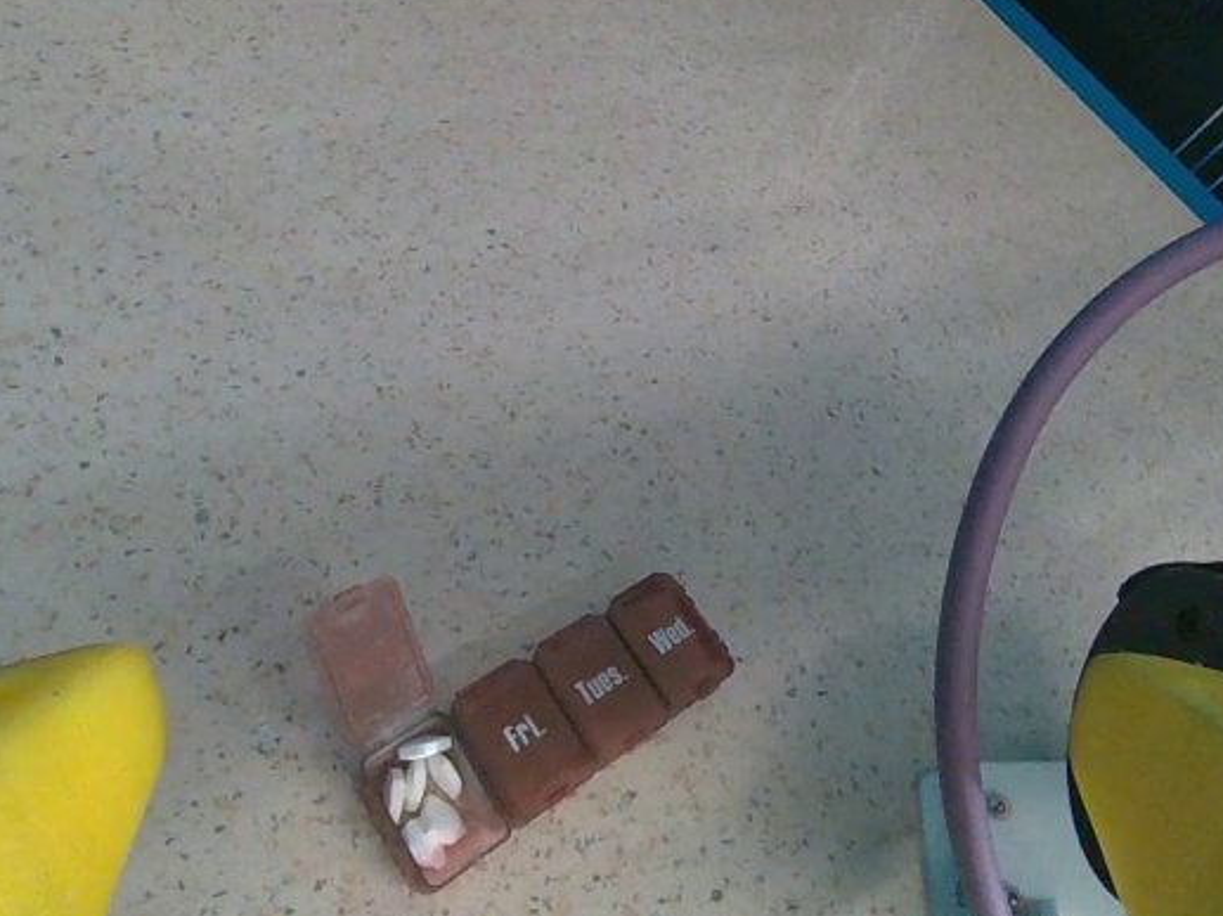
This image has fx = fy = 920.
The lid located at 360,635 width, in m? It's about 0.026 m across.
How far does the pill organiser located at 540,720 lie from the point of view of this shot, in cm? 25.8 cm.
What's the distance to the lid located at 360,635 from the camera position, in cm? Close to 24.2 cm.
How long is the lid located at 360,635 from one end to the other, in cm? 4.0 cm end to end.
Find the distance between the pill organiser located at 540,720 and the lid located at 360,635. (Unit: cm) Straight line: 5.7 cm.
